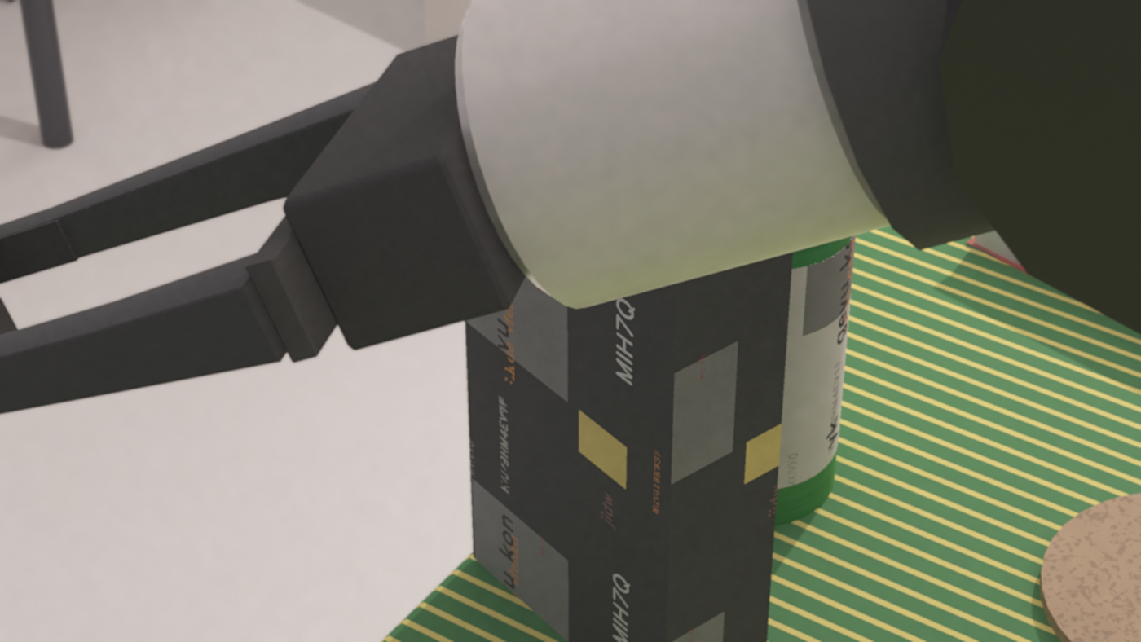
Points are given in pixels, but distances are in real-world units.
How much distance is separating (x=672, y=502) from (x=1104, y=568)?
0.16 meters

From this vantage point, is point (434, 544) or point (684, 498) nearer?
point (684, 498)

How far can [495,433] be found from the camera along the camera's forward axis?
0.66 metres

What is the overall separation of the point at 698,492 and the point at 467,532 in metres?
1.10

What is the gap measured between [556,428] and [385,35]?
165.3 cm

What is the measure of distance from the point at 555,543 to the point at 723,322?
4.32 inches

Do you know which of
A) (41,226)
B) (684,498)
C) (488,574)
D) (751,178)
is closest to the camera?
(751,178)

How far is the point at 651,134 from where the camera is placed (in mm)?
422

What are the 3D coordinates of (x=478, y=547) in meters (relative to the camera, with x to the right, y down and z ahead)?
(-0.027, 0.066, 0.701)

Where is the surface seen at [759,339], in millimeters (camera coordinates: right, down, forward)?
(47, 5, 593)

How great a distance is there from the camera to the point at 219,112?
2.14 m

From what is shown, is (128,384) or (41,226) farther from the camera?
(41,226)

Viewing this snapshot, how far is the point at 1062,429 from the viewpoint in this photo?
2.473 ft

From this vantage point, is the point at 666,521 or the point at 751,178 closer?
the point at 751,178

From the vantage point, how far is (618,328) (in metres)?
0.59

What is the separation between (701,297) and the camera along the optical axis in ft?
1.87

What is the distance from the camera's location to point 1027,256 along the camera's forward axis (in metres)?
0.40

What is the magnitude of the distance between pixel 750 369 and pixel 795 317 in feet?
0.26

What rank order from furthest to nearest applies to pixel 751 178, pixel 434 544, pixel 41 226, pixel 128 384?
pixel 434 544, pixel 41 226, pixel 128 384, pixel 751 178

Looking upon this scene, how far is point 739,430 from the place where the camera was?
0.61 m

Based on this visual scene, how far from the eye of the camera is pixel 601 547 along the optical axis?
0.64 meters

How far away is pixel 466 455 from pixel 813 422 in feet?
3.54

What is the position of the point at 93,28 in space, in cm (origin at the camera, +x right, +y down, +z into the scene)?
(-45.1, -27.7, 226.4)
